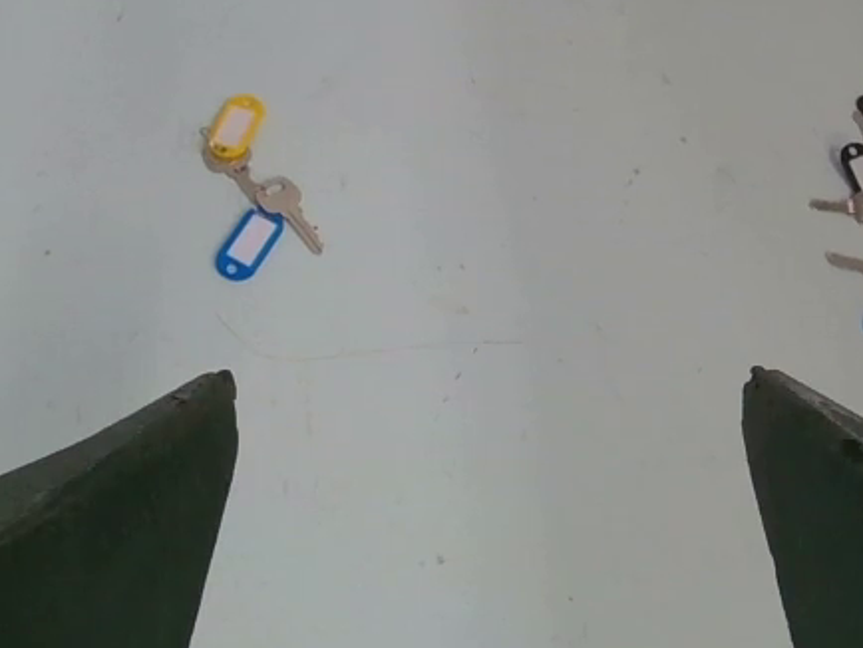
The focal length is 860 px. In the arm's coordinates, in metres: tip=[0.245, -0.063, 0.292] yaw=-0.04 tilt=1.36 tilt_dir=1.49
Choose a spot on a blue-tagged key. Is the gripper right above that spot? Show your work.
Blue-tagged key: at (249, 243)
Where the gripper would land: (371, 608)
Error right in the picture ≈ -0.079 m
Error up in the picture ≈ 0.186 m
Picture right, in the arm's axes = (cos(yaw), sin(yaw)) = (cos(-0.04), sin(-0.04)) = (0.999, -0.040)
Picture up, in the arm's axes = (-sin(yaw), cos(yaw)) = (0.040, 0.999)
Move = error right × picture right + error up × picture up = -0.079 × (0.999, -0.040) + 0.186 × (0.040, 0.999) = (-0.071, 0.189) m
Target = tip + move = (0.245, -0.063) + (-0.071, 0.189) = (0.174, 0.126) m
Distance to move = √((-0.071)² + 0.189²) = 0.202 m
Lined up (within 0.02 m)? 0.202 ≥ 0.02, so no
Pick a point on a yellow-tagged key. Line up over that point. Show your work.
Yellow-tagged key: at (231, 134)
Where the gripper would land: (371, 608)
Error right in the picture ≈ -0.097 m
Error up in the picture ≈ 0.254 m
Picture right, in the arm's axes = (cos(yaw), sin(yaw)) = (cos(-0.04), sin(-0.04)) = (0.999, -0.040)
Picture up, in the arm's axes = (-sin(yaw), cos(yaw)) = (0.040, 0.999)
Move = error right × picture right + error up × picture up = -0.097 × (0.999, -0.040) + 0.254 × (0.040, 0.999) = (-0.087, 0.258) m
Target = tip + move = (0.245, -0.063) + (-0.087, 0.258) = (0.158, 0.195) m
Distance to move = √((-0.087)² + 0.258²) = 0.272 m
Lined up to begin with (within 0.02 m)? 0.272 ≥ 0.02, so no
